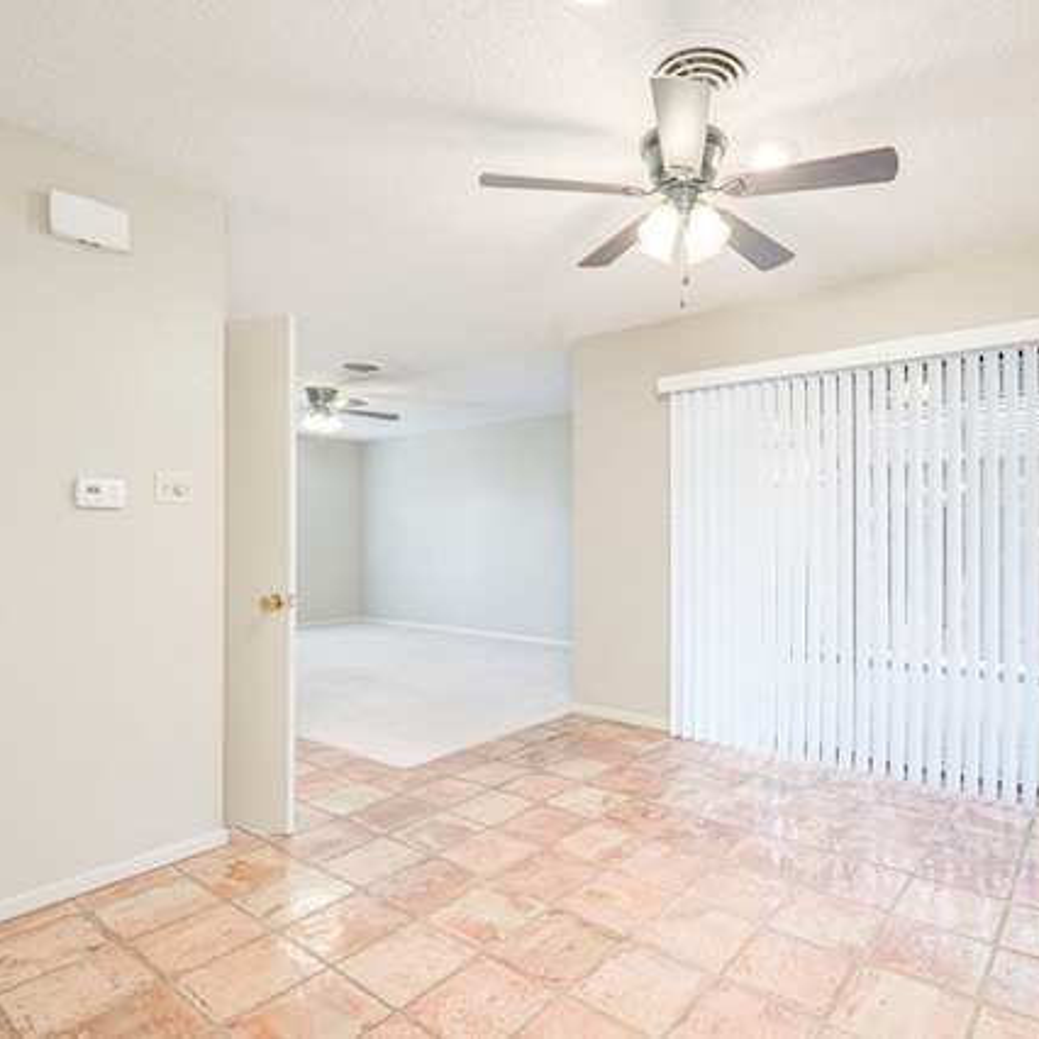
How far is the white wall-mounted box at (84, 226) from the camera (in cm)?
232.6
